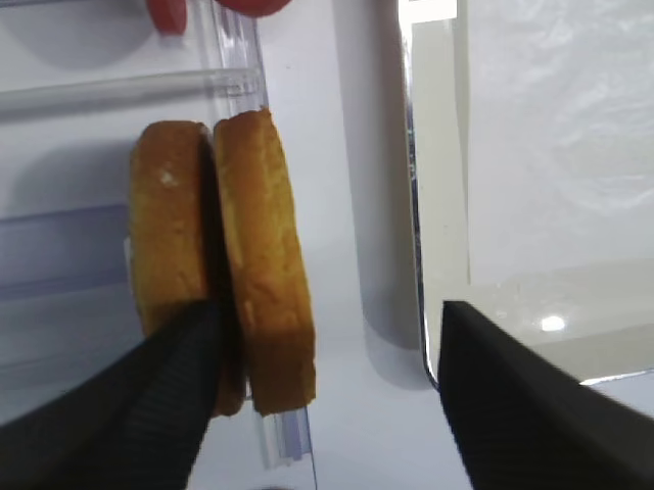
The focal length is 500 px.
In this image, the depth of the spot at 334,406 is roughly 0.25m.
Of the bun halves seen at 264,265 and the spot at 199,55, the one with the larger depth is the spot at 199,55.
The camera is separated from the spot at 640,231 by 0.25m.
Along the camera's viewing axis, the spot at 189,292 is 0.12m out.
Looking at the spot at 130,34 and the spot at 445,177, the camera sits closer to the spot at 130,34.
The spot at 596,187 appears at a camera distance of 0.24m.
